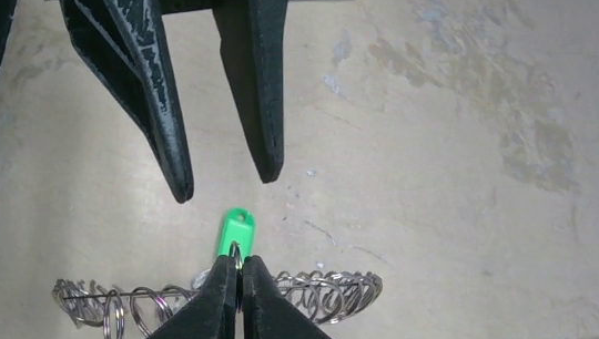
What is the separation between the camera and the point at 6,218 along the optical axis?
27.4cm

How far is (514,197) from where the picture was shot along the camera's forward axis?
1.388 ft

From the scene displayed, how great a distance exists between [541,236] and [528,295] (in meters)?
0.06

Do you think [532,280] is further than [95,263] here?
Yes

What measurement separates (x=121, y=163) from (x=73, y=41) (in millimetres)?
164

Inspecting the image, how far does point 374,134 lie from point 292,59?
91mm

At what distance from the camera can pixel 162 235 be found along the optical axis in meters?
0.30

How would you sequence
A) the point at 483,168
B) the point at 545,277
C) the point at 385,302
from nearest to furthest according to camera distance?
1. the point at 385,302
2. the point at 545,277
3. the point at 483,168

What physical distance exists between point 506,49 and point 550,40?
6.5 centimetres

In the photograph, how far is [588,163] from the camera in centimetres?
47.4

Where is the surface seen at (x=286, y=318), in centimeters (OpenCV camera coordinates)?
(-0.3, 2.9, 9.1)

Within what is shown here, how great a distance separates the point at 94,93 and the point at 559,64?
449mm

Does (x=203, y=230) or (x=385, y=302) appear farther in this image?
(x=385, y=302)

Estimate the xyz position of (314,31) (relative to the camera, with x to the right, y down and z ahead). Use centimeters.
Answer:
(1.1, -11.7, 42.9)

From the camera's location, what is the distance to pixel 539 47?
0.53 meters

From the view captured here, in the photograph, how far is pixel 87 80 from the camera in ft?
1.09

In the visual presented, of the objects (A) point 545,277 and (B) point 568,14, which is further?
(B) point 568,14

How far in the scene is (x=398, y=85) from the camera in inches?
17.09

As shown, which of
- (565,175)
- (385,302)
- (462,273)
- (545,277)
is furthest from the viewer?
(565,175)

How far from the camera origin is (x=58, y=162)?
0.986 ft

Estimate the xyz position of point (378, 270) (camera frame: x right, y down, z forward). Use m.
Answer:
(0.056, 0.073, 0.347)

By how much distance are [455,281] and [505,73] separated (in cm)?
22.8

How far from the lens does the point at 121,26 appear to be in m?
0.12
